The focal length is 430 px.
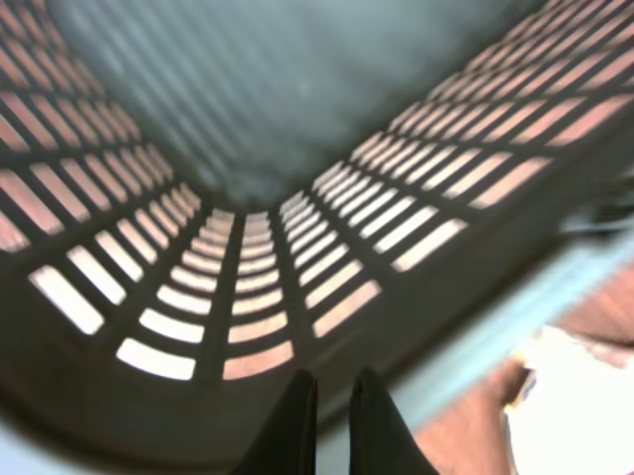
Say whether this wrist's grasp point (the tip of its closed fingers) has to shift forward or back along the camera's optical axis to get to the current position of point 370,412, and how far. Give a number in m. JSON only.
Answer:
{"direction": "back", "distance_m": 0.021}

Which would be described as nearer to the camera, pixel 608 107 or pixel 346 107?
pixel 608 107

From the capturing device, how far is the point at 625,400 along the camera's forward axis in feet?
1.334

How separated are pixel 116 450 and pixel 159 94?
11.03 inches

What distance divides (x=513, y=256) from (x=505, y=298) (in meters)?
0.015

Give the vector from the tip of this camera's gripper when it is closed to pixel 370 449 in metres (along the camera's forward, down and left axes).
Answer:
(-0.032, -0.003, -0.007)

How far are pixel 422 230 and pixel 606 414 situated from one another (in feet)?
1.311

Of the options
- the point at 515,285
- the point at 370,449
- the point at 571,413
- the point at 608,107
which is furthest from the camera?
the point at 571,413

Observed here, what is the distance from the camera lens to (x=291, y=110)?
0.340 m

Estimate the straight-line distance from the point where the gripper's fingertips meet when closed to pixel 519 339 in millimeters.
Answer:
55

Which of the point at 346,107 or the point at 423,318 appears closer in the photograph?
the point at 423,318

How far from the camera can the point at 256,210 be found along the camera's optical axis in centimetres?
35.2

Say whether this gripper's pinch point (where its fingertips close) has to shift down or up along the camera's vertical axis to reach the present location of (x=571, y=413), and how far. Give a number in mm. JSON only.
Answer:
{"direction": "down", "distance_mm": 141}

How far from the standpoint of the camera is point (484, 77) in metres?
0.267

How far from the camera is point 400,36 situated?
33.8cm

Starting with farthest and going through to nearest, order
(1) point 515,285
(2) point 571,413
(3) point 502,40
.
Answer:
(2) point 571,413, (3) point 502,40, (1) point 515,285

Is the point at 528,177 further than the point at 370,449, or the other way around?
the point at 528,177

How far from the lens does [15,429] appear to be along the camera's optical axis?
94 millimetres

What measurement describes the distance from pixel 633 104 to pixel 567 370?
347 mm

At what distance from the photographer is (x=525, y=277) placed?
4.29 inches

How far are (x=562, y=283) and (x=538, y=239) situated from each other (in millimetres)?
14

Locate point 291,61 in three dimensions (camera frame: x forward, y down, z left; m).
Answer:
(0.333, -0.137, 0.020)

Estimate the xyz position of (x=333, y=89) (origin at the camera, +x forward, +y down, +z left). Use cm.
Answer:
(34.1, -11.8, -1.3)

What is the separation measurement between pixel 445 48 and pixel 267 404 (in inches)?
12.35

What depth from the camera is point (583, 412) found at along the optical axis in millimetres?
416

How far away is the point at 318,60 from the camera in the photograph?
0.335 metres

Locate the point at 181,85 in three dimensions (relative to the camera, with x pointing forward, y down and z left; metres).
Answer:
(0.325, -0.115, 0.102)
